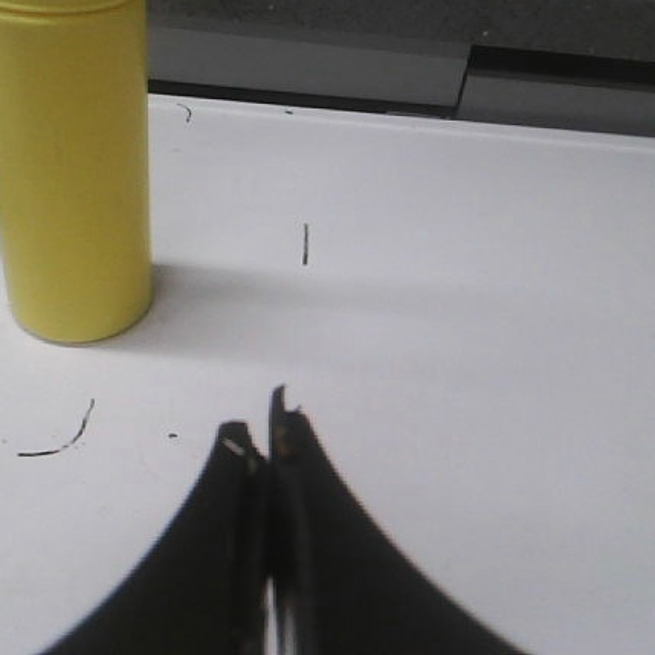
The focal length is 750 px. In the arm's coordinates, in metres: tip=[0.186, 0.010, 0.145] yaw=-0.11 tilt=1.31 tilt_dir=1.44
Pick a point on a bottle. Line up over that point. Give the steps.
Bottle: at (66, 135)
Where the gripper would land: below the picture
Error right in the picture ≈ -0.066 m
Error up in the picture ≈ 0.162 m
Picture right, in the arm's axes = (cos(yaw), sin(yaw)) = (cos(-0.11), sin(-0.11)) = (0.994, -0.110)
Picture up, in the arm's axes = (-sin(yaw), cos(yaw)) = (0.110, 0.994)
Move = error right × picture right + error up × picture up = -0.066 × (0.994, -0.110) + 0.162 × (0.110, 0.994) = (-0.048, 0.168) m
New position = tip + move = (0.186, 0.010) + (-0.048, 0.168) = (0.138, 0.178) m
Distance to move = √((-0.048)² + 0.168²) = 0.175 m
Lined up before the move (within 0.02 m)? 0.175 ≥ 0.02, so no
